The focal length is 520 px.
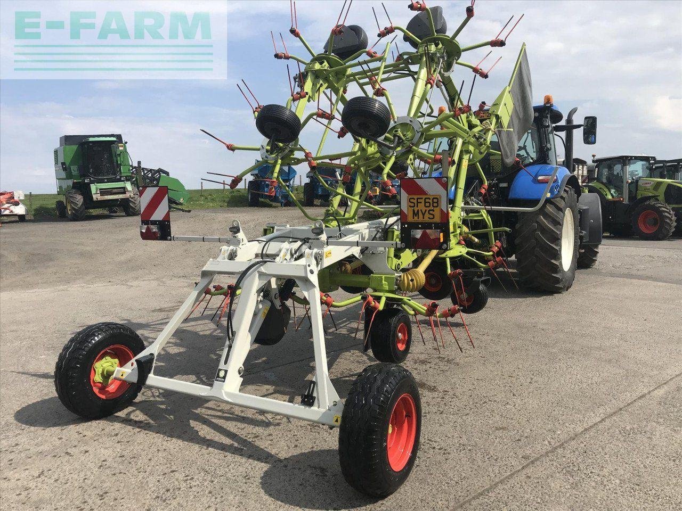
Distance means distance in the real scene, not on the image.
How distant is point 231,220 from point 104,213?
9.65 metres

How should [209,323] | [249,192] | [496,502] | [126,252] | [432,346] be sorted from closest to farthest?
[496,502] < [432,346] < [209,323] < [126,252] < [249,192]

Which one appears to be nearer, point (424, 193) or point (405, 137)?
point (424, 193)

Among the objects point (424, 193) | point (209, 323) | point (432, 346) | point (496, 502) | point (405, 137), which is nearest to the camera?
point (496, 502)

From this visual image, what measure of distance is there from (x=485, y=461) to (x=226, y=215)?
13711 millimetres

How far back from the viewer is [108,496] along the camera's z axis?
247cm

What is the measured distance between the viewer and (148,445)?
9.70 feet

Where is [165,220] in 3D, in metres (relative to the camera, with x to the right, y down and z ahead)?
(-1.30, -0.26, 3.89)

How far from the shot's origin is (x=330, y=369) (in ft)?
13.8

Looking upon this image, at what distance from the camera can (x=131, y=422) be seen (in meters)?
3.25

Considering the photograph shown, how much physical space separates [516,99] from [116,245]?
30.9 feet

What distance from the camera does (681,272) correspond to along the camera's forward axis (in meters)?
8.49

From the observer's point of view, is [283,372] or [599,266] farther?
[599,266]

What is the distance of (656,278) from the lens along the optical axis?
8.02 m

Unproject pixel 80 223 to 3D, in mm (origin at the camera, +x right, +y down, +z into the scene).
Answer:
(-8368, -1034, 16734)

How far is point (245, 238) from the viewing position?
359 centimetres

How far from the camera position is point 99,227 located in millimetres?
14836

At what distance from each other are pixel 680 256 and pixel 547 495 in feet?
32.1

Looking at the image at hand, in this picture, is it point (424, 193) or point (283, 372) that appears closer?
point (424, 193)

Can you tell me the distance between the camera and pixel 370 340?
150 inches

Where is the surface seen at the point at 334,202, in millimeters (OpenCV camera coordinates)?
(-60, -480, 4719)

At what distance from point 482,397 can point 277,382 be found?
1493 millimetres

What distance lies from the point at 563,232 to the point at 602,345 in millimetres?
2927
